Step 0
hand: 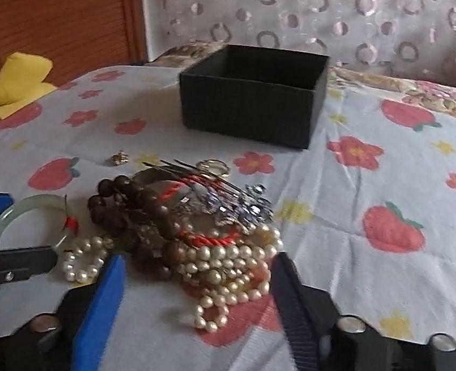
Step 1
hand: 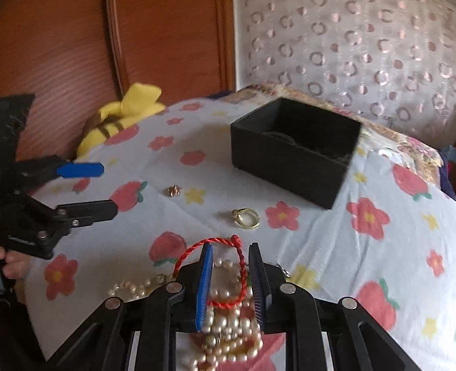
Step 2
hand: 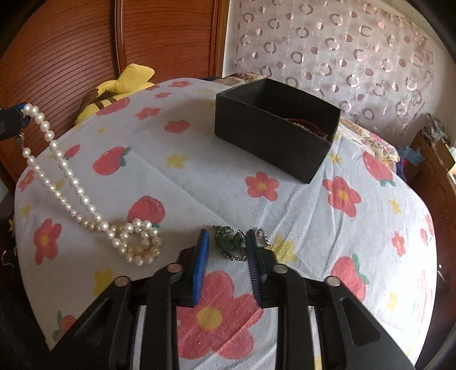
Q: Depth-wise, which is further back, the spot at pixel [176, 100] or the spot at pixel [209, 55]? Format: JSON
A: {"answer": "spot at pixel [209, 55]"}
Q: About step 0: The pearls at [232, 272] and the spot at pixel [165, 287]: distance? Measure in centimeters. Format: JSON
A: {"answer_cm": 3.8}
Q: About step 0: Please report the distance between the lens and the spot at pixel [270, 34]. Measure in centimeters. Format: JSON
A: {"answer_cm": 199.7}
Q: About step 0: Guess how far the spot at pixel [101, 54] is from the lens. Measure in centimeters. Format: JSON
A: {"answer_cm": 115.4}
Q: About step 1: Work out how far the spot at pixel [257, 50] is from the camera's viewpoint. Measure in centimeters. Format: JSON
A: {"answer_cm": 180.1}
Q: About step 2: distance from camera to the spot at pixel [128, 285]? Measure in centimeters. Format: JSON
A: {"answer_cm": 6.2}
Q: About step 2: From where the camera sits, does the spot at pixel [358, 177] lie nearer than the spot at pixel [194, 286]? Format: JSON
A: {"answer": false}
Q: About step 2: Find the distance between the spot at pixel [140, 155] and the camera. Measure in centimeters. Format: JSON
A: {"answer_cm": 18.2}
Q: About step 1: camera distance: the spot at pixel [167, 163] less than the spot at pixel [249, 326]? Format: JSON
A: {"answer": false}
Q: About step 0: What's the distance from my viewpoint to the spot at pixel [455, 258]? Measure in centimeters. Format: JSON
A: {"answer_cm": 18.2}
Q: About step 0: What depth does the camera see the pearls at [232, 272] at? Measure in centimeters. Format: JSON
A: {"answer_cm": 17.5}
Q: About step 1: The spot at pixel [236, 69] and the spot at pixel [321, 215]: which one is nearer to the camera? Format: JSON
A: {"answer": "spot at pixel [321, 215]"}
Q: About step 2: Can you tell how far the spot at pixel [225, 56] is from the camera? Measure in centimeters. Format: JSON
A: {"answer_cm": 173.0}
